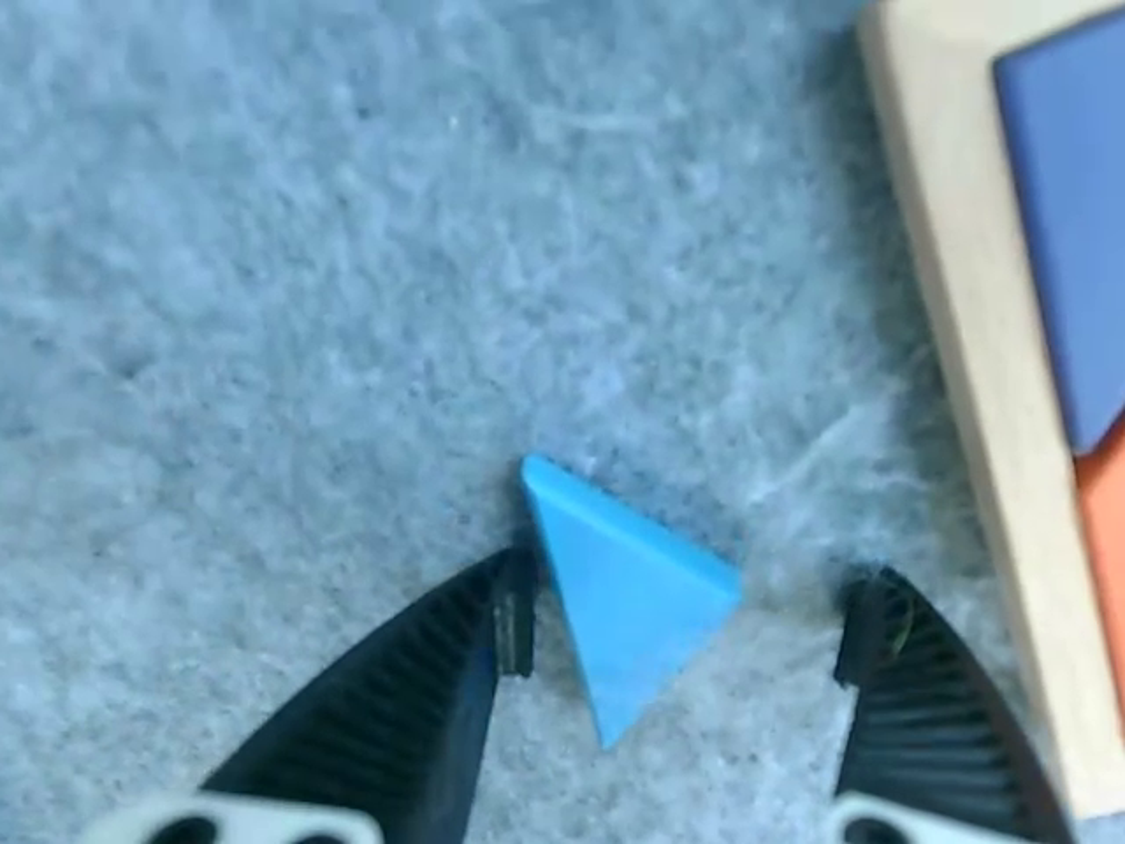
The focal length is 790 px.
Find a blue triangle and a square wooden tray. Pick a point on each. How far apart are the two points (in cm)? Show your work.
Blue triangle: pixel (626, 589), depth ≈ 10.6 cm
Square wooden tray: pixel (943, 334), depth ≈ 9.5 cm
Gap across the image ≈ 4.9 cm
Depth gap = 10.6 - 9.5 = 1.1 cm
Straight-line distance = √(gap across the image² + depth gap²) = √(4.9² + 1.1²) = 5.0 cm
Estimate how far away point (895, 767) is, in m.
0.083
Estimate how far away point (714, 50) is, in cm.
8.8
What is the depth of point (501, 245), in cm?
9.6
